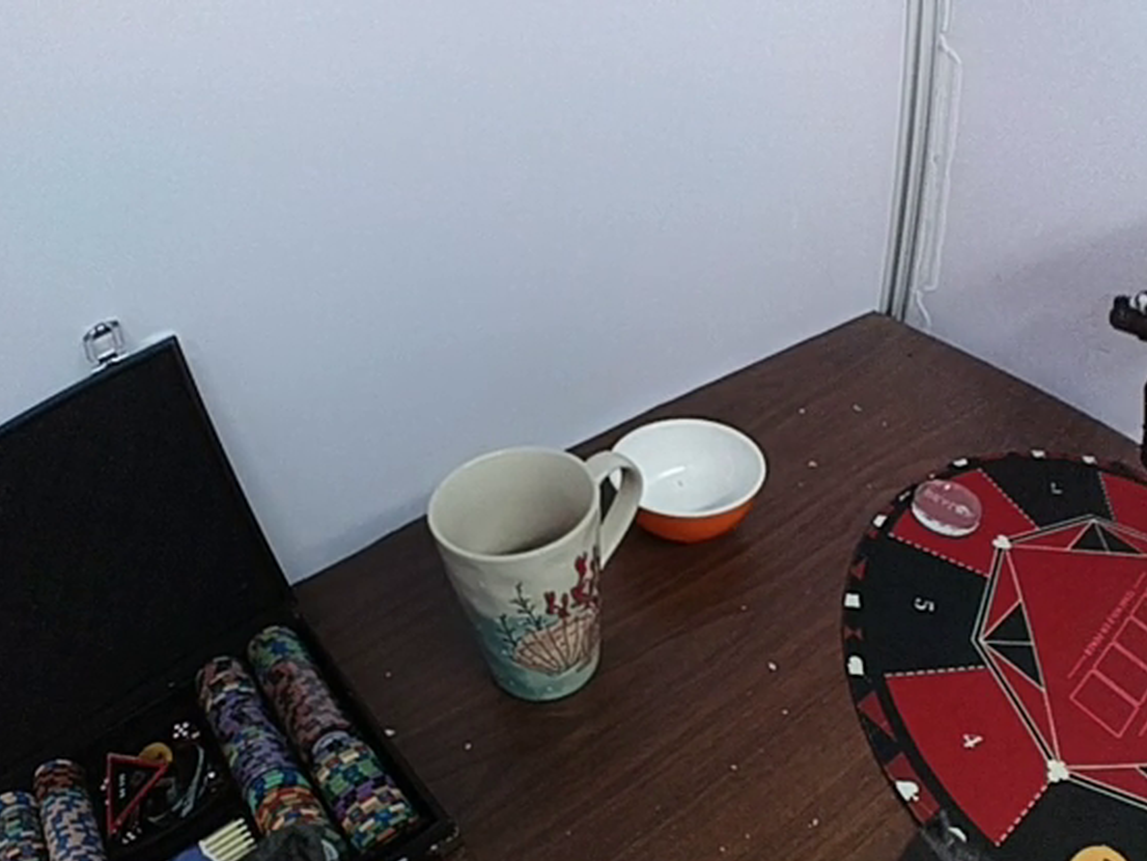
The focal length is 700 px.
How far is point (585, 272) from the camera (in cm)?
56.3
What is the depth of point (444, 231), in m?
0.472
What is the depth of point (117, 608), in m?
0.381
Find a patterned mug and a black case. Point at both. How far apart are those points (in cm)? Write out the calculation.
Patterned mug: at (548, 623), depth ≈ 37.4 cm
Black case: at (100, 561), depth ≈ 36.8 cm
Offset across the image ≈ 29.6 cm
Depth offset = 37.4 - 36.8 = 0.6 cm
Total distance = sqrt(offset across the image^2 + depth offset^2) = sqrt(29.6^2 + 0.6^2) = 29.6 cm
